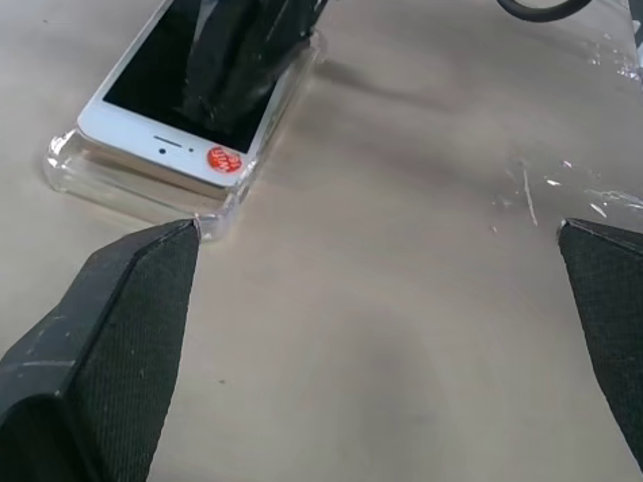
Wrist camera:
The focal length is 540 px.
Which is further into the scene, pixel (275,26) or pixel (383,80)?
(A) pixel (383,80)
(B) pixel (275,26)
A
Checking: how far is pixel (390,61) from my camera right now?
(A) 23.5 cm
(B) 146.2 cm
(C) 43.2 cm
(D) 79.5 cm
A
Pixel (192,103) or pixel (414,67), farther from camera?
(A) pixel (414,67)
(B) pixel (192,103)
A
How far does pixel (592,168) lie from the point of view of this shot?
(A) 10.5 cm
(B) 21.7 cm
B
Please report the distance between the lens and pixel (509,127).
(A) 22.3 cm
(B) 43.2 cm
A
